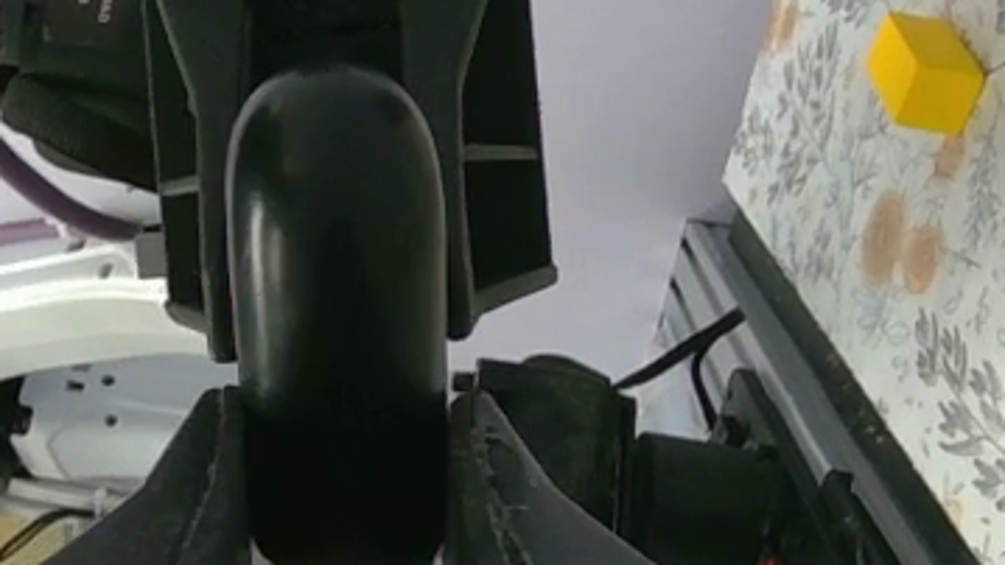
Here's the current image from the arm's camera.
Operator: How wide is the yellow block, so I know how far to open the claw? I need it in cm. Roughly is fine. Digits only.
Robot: 4
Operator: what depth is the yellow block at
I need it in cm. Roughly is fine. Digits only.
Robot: 43
